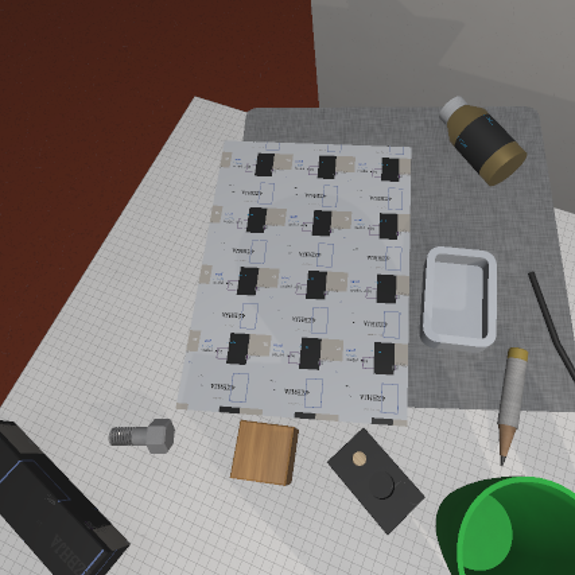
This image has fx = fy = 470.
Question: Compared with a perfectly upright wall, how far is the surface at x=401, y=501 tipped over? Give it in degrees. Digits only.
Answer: 90

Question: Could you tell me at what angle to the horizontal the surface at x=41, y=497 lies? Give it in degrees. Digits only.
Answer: 0

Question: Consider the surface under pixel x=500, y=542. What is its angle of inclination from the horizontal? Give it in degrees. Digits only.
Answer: 0

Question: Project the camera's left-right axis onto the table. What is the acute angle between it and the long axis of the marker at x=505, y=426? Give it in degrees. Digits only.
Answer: 73

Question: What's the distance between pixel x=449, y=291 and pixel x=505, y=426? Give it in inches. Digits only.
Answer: 5

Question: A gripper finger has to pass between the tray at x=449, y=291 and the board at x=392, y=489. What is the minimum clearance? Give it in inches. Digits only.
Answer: 4

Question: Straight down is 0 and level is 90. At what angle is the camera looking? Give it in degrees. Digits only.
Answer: 22

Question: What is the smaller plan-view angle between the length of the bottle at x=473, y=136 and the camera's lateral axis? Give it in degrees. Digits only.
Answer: 60

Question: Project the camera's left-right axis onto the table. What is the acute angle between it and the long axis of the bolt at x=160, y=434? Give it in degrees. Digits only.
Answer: 1

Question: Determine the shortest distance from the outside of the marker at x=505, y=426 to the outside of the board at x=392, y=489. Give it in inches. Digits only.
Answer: 3

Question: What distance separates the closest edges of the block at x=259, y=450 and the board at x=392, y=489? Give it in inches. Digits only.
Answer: 1

